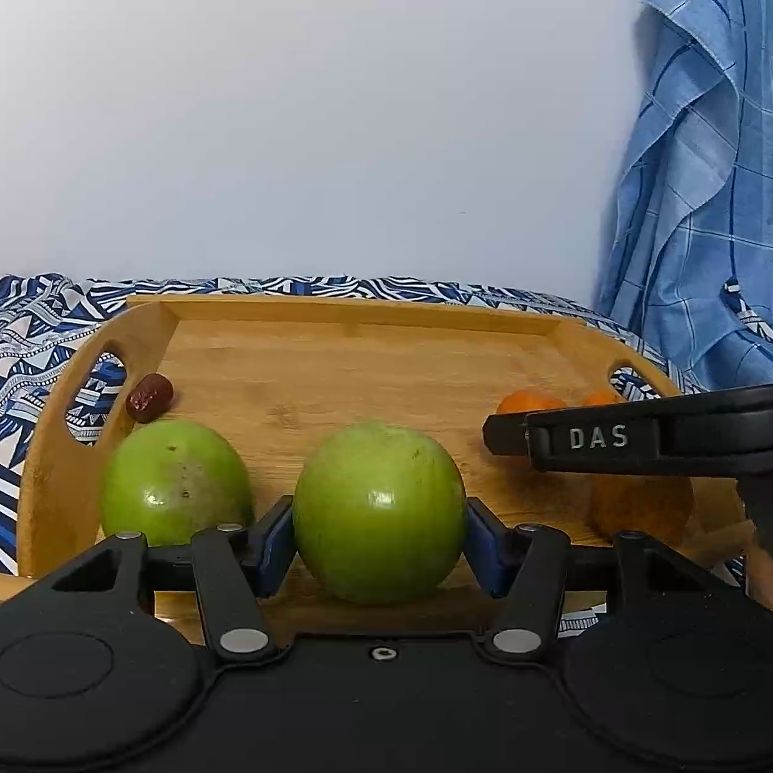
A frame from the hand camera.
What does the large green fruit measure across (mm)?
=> approximately 48 mm
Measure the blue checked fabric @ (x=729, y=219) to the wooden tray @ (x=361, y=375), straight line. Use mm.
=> approximately 584 mm
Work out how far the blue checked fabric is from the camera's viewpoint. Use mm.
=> approximately 485 mm
